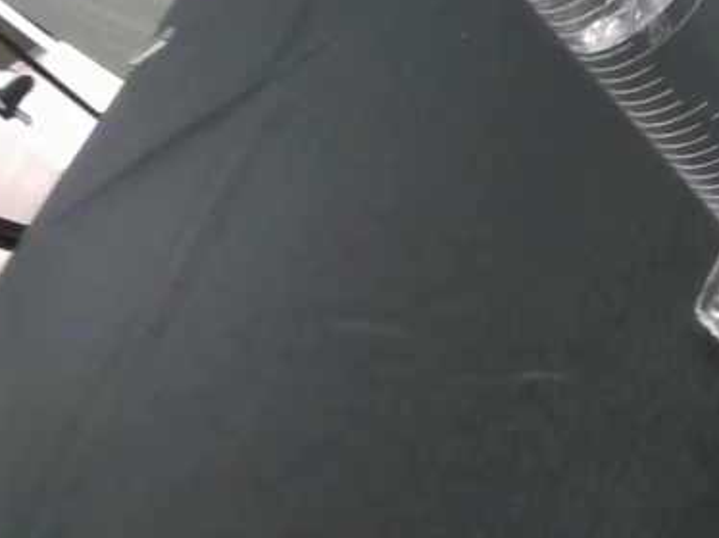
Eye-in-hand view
| depth of the cylinder located at (671,73) | 0.190 metres |
| depth order the spot at pixel (108,254) vs the spot at pixel (625,487) - farther | the spot at pixel (108,254) |
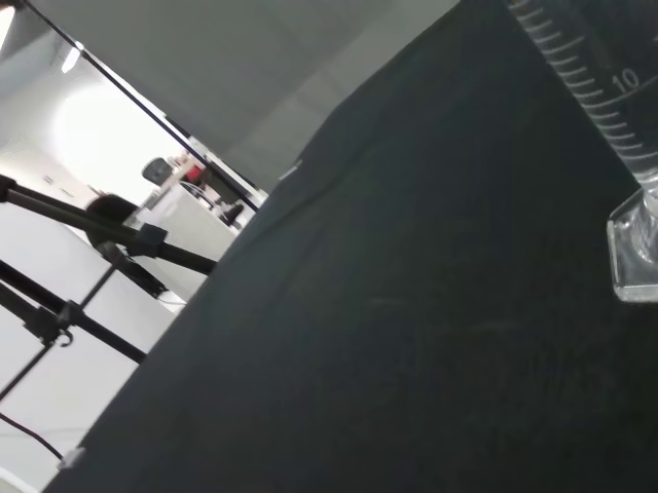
| depth of the spot at pixel (150,329) | 2.632 metres |
| depth order the spot at pixel (565,300) vs the graduated cylinder located at (607,113) - farther | the spot at pixel (565,300) |
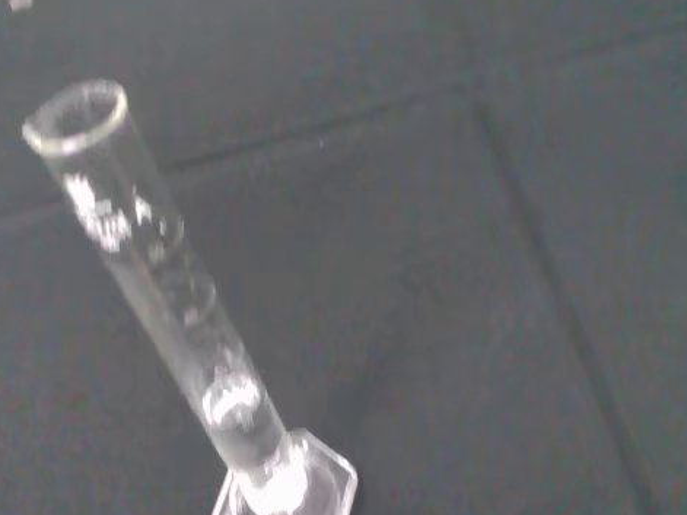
| depth of the cylinder located at (178,331) | 0.277 metres |
| depth order the spot at pixel (489,273) vs the spot at pixel (503,48) - farther | the spot at pixel (503,48) |
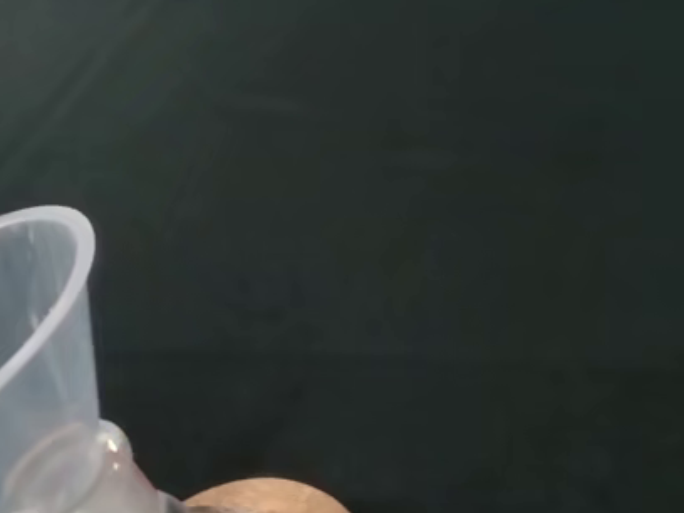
| depth of the spot at pixel (32,156) | 0.507 metres |
| depth order the spot at pixel (535,466) vs the spot at pixel (502,193) - farther | the spot at pixel (502,193) |
